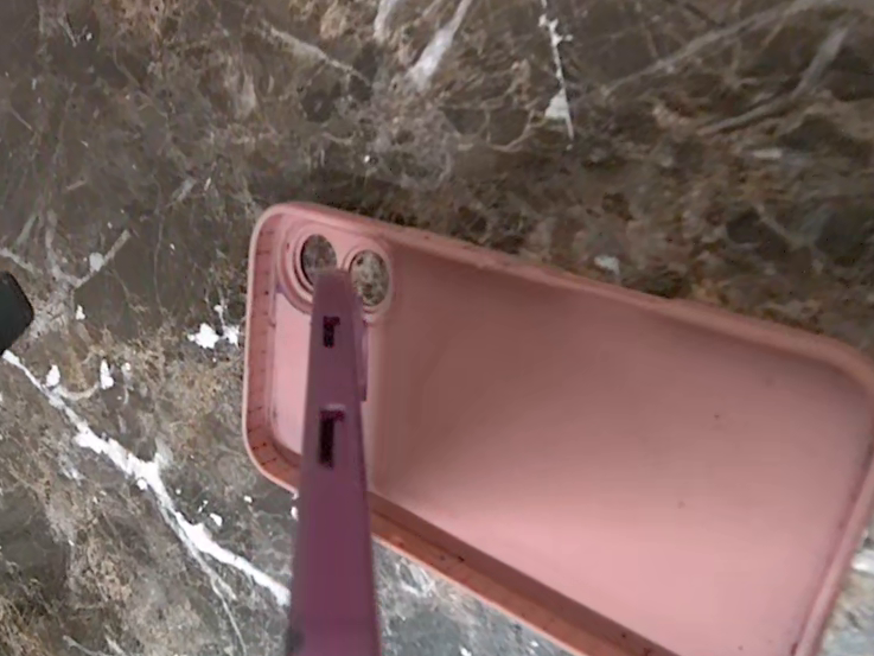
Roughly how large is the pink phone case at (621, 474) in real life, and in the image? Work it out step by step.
True size ≈ 15.0 cm
Edge pixels: (246, 327), (848, 564)
Size in pixels = √((848 - 246)² + (564 - 327)²) = 647 px
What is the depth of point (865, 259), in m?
0.13
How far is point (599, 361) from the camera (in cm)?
16.6
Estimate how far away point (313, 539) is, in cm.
7.8
